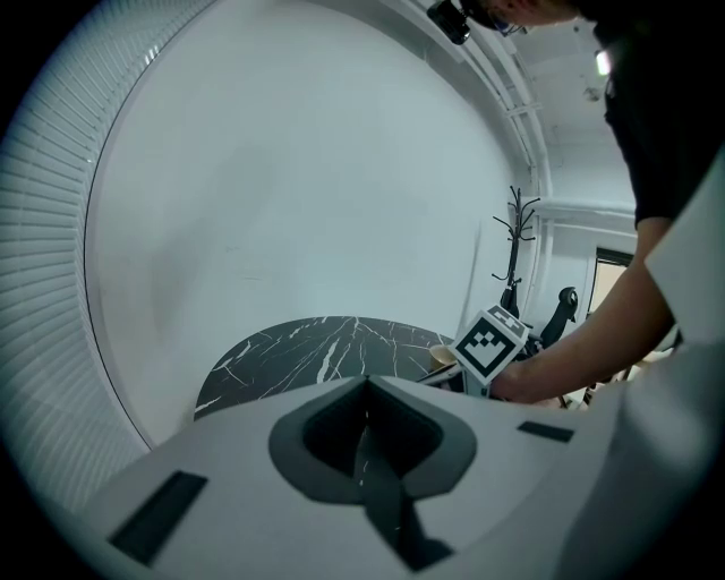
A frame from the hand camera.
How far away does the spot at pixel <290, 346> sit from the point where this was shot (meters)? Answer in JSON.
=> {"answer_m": 0.447}
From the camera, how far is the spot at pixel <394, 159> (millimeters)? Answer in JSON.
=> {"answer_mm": 736}
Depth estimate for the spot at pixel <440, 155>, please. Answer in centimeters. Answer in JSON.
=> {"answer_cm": 87.5}
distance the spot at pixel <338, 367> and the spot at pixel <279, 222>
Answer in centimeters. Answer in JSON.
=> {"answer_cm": 53.3}
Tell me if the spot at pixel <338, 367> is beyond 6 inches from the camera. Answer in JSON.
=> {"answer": true}
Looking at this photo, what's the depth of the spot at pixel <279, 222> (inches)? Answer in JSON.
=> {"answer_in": 22.5}
